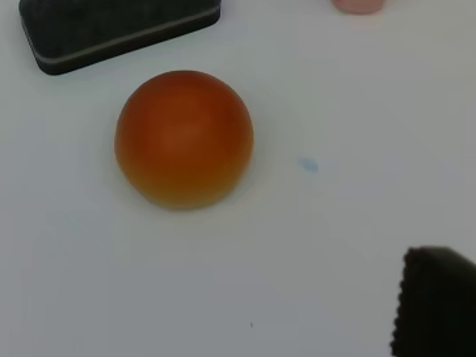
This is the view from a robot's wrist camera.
Is the list [the dark eraser block at (91, 19), the peach-coloured round fruit at (184, 134)] already sorted by image x from smallest to largest, with x growing rightward? Yes.
After img = np.flipud(img), which side of the peach-coloured round fruit at (184, 134) is the dark eraser block at (91, 19) on, left or right? Left.
